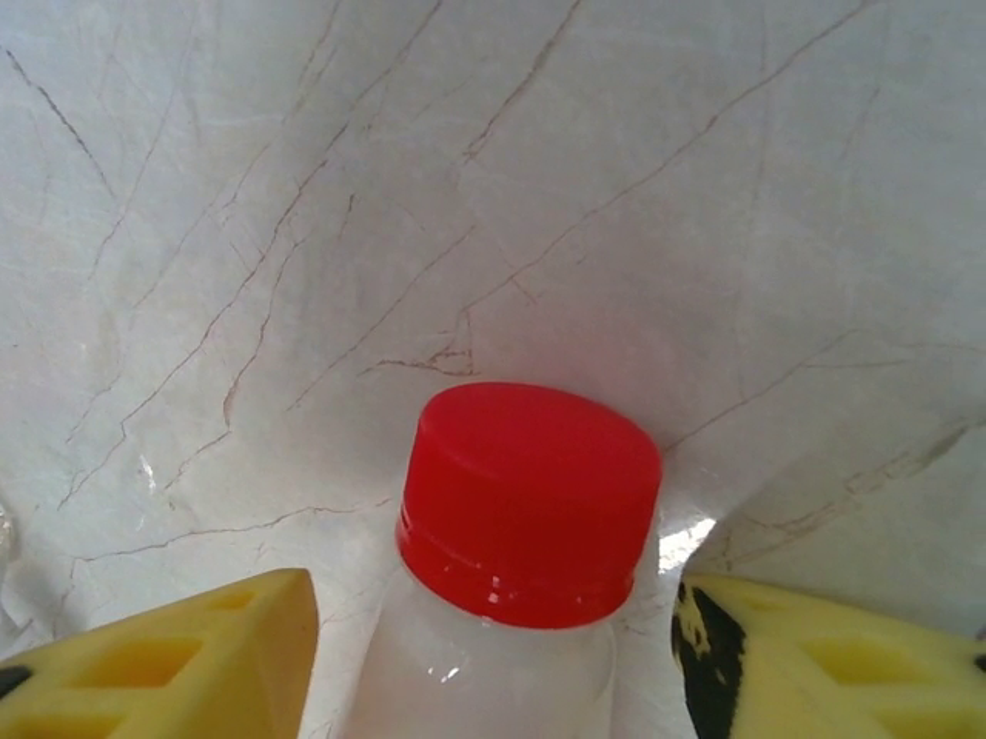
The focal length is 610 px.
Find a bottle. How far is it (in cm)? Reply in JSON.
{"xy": [532, 485], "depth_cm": 6.1}
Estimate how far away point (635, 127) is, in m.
0.07
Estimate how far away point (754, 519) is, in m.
0.08
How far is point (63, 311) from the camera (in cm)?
12.9
